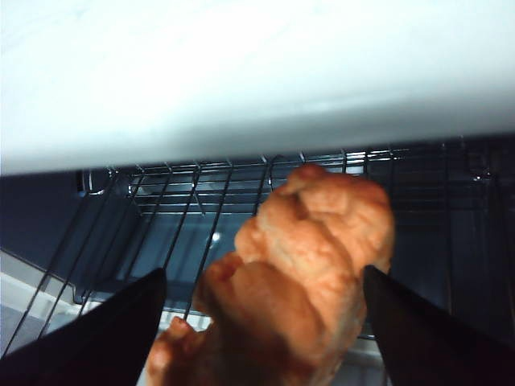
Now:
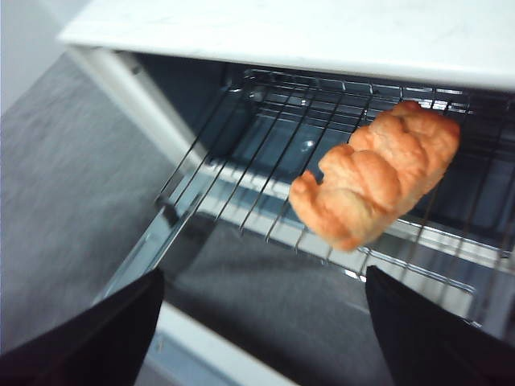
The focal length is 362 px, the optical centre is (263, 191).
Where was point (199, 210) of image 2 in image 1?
hidden
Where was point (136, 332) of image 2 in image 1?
on the gripper
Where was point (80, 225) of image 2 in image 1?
out of view
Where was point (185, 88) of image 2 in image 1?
[12, 212]
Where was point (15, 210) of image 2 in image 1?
out of view
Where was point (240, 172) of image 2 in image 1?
hidden
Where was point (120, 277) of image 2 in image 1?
out of view
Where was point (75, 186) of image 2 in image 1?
out of view
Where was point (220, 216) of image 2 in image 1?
hidden
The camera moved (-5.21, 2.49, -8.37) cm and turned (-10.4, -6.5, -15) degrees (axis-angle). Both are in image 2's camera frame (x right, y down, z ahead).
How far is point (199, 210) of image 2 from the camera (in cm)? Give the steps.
In image 1: hidden, so can't triangulate
Depth: about 39.2 cm
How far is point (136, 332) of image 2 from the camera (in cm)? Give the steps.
In image 1: it moves with the camera, so can't triangulate
Depth: about 10.1 cm
